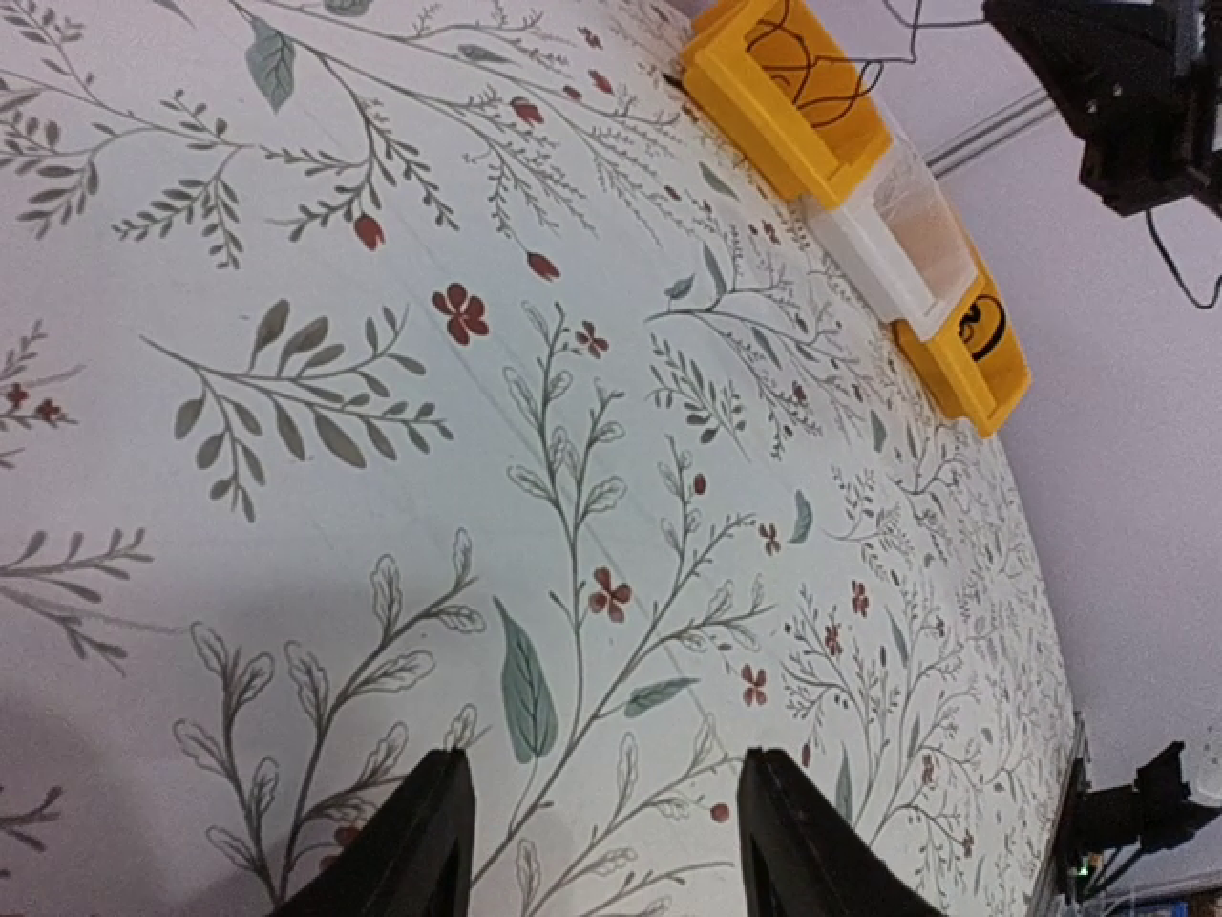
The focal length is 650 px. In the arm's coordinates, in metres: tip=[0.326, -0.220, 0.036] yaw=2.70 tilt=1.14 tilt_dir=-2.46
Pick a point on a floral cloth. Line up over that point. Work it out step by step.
Floral cloth: at (443, 409)
Where the gripper would land: (482, 776)
Error right in the picture ~ -0.018 m
Error up in the picture ~ 0.078 m
Picture right, in the arm's axes = (cos(yaw), sin(yaw)) = (cos(2.70), sin(2.70)) = (-0.904, 0.427)
Picture up, in the arm's axes = (-sin(yaw), cos(yaw)) = (-0.427, -0.904)
Move = error right * picture right + error up * picture up = -0.018 * (-0.904, 0.427) + 0.078 * (-0.427, -0.904) = (-0.017, -0.078) m
New position = tip + move = (0.326, -0.220) + (-0.017, -0.078) = (0.309, -0.298) m
Length of the move = sqrt((-0.017)**2 + (-0.078)**2) = 0.080 m
Lined up to begin with (within 0.02 m)? 0.080 >= 0.02, so no
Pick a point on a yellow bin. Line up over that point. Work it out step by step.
Yellow bin: at (795, 113)
Where the gripper would land: (482, 776)
Error right in the picture ~ 0.132 m
Error up in the picture ~ 0.322 m
Picture right, in the arm's axes = (cos(yaw), sin(yaw)) = (cos(2.70), sin(2.70)) = (-0.904, 0.427)
Picture up, in the arm's axes = (-sin(yaw), cos(yaw)) = (-0.427, -0.904)
Move = error right * picture right + error up * picture up = 0.132 * (-0.904, 0.427) + 0.322 * (-0.427, -0.904) = (-0.257, -0.235) m
New position = tip + move = (0.326, -0.220) + (-0.257, -0.235) = (0.069, -0.455) m
Length of the move = sqrt((-0.257)**2 + (-0.235)**2) = 0.348 m
Lined up to begin with (within 0.02 m)? 0.348 >= 0.02, so no
